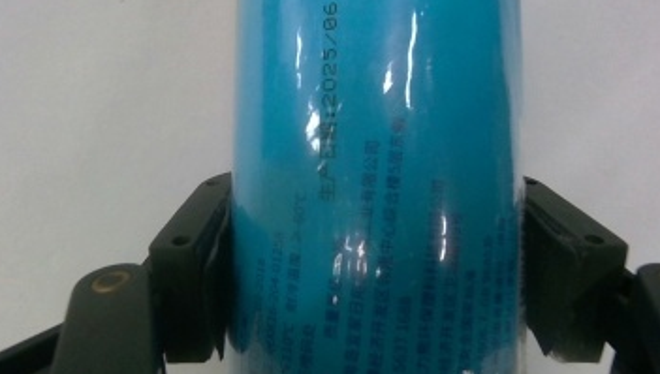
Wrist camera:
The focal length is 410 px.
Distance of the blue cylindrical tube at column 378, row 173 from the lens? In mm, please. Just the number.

63

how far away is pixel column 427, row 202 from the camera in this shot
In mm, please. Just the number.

63

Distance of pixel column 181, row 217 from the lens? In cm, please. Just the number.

7.7

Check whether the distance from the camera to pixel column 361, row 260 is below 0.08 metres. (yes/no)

yes

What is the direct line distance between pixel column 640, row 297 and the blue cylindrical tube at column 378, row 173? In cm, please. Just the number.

4.5

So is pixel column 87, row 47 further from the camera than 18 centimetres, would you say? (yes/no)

no

